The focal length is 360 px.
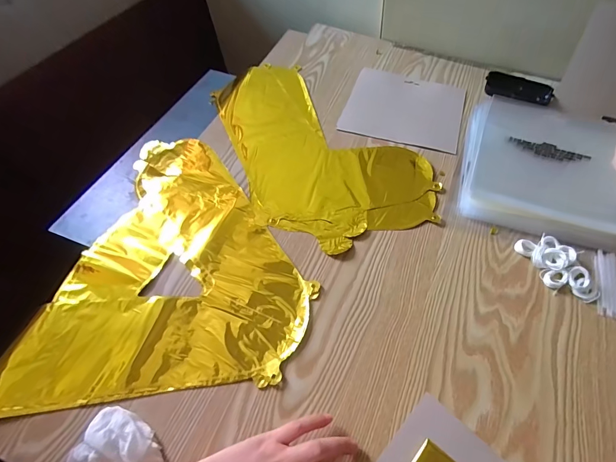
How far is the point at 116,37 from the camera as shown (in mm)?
1030

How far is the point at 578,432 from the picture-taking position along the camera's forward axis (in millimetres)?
322

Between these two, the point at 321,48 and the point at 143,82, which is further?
the point at 143,82

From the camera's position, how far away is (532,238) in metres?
0.442

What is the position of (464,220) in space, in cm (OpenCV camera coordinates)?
(21.7, -1.5, 46.9)

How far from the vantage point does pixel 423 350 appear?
0.379 metres

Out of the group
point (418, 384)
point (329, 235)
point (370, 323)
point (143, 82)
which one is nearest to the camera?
point (418, 384)

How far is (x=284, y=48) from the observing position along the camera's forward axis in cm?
73.1

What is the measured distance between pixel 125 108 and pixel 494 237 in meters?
1.118

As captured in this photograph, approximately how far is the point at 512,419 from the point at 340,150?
1.360ft

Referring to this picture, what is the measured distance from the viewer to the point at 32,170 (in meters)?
0.899

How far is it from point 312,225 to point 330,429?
24.3 centimetres

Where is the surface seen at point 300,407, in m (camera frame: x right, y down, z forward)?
(-0.006, 0.178, 0.361)

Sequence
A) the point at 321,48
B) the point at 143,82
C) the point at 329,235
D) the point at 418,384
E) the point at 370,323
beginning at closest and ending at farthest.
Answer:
1. the point at 418,384
2. the point at 370,323
3. the point at 329,235
4. the point at 321,48
5. the point at 143,82

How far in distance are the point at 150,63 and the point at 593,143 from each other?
1199mm

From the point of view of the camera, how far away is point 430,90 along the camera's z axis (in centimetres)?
63.1

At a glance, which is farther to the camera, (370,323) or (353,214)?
(353,214)

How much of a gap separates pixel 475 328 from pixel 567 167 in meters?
0.289

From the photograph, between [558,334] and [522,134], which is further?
[522,134]

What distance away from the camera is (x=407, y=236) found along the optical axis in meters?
0.462

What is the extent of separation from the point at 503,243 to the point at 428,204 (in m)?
0.111

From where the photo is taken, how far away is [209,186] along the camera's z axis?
0.527m

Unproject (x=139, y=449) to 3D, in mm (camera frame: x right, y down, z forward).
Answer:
(-148, 195, 338)
